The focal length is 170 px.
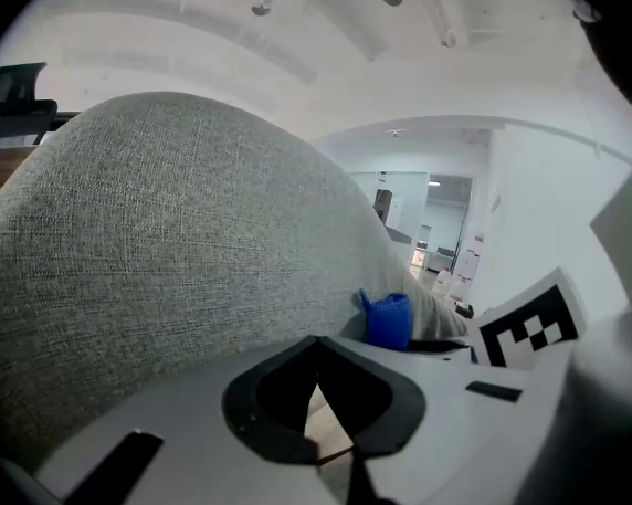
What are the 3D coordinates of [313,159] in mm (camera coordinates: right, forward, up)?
(-2, 149, 89)

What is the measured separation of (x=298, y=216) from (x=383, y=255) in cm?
11.2

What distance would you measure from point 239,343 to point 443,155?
3.982m

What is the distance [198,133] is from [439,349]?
0.280 metres

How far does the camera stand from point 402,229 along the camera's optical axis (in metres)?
3.302

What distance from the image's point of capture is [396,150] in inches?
121.89

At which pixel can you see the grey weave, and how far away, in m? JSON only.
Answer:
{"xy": [166, 251], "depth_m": 0.071}

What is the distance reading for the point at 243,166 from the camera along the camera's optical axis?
103 mm

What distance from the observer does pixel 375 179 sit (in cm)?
368.7

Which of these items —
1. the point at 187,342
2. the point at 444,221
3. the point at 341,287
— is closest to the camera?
the point at 187,342

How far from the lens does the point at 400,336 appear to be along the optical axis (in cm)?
16.1

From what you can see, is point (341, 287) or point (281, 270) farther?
point (341, 287)

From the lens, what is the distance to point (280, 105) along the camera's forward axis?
3.252 meters

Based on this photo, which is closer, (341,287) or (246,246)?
(246,246)

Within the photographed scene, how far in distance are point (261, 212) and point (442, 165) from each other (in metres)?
3.896

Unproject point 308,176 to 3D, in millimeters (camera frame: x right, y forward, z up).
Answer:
(-6, 143, 69)

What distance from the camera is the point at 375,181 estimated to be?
369.6 centimetres

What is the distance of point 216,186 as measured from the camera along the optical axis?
0.091 meters
